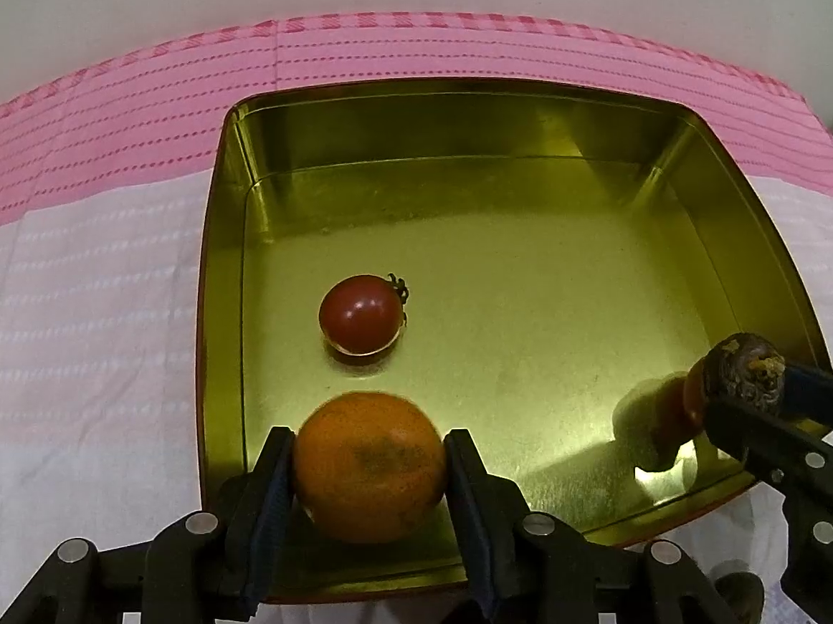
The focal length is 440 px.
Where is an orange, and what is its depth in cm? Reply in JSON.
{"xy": [368, 467], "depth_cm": 9.5}
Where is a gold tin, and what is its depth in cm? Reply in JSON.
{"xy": [716, 240], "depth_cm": 17.3}
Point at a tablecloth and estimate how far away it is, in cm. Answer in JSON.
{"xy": [6, 356], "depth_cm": 16.1}
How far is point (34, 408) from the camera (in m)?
0.151
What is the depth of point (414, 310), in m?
0.170
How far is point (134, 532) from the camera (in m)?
0.132
